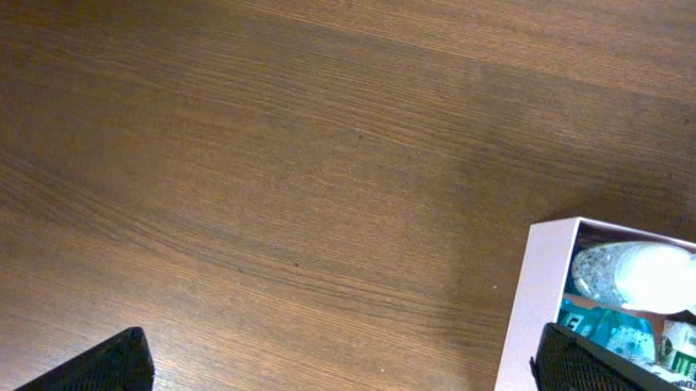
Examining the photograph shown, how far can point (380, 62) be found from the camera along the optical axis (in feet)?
1.37

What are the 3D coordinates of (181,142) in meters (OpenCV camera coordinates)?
(-0.177, -0.057, 0.425)

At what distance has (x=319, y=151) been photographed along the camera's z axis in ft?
1.34

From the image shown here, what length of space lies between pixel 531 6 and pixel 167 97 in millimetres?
393

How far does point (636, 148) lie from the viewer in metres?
0.38

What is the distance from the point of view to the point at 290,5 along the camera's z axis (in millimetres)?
436

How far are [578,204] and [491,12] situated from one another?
0.21 meters

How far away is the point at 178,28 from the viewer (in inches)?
17.53

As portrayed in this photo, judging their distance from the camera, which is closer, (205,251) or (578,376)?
(578,376)

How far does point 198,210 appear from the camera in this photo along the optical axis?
0.41 m

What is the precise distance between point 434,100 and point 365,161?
0.306ft

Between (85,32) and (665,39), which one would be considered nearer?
(665,39)

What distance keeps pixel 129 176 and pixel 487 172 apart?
371 mm

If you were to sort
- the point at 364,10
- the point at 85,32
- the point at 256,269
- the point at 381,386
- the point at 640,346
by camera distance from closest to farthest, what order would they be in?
the point at 640,346
the point at 381,386
the point at 256,269
the point at 364,10
the point at 85,32

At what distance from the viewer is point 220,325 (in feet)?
1.29

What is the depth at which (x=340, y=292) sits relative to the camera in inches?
15.19

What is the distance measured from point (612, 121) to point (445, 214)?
0.18m

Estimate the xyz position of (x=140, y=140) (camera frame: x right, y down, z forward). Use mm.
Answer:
(-224, -59, 430)

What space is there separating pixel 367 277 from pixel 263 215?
121 mm

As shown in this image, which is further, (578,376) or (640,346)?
(640,346)

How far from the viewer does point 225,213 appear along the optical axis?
40.9cm

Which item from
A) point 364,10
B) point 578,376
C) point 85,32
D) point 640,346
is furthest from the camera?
point 85,32

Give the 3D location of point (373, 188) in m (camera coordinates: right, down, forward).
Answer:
(0.025, -0.006, 0.397)
